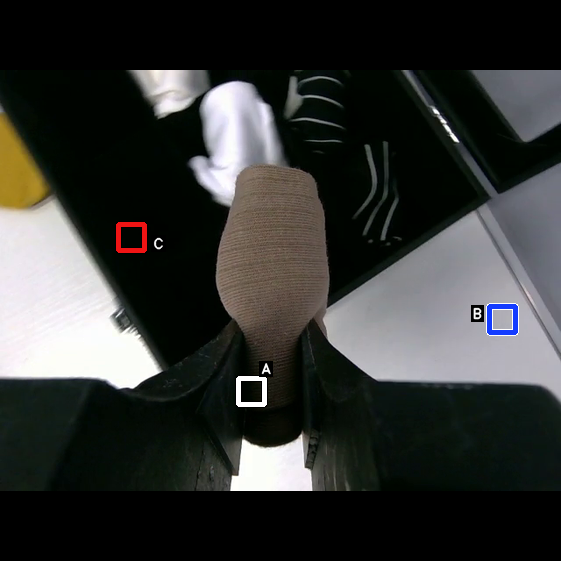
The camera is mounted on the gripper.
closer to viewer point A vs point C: point A
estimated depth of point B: 0.297 metres
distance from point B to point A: 0.267 metres
